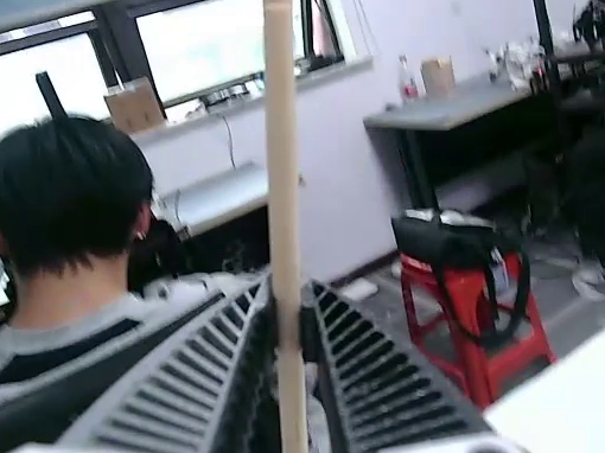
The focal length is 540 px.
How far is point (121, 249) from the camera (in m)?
0.656
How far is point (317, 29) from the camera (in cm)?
251.2
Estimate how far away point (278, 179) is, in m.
0.117
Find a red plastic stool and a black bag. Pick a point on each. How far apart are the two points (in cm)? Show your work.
Red plastic stool: pixel (479, 370), depth: about 151.2 cm
Black bag: pixel (450, 241), depth: about 146.2 cm
Difference across the image: about 37.8 cm
Depth difference = 151.2 - 146.2 = 5.0 cm
Straight-line distance = sqrt(difference across the image^2 + depth difference^2) = sqrt(37.8^2 + 5.0^2) = 38.1 cm
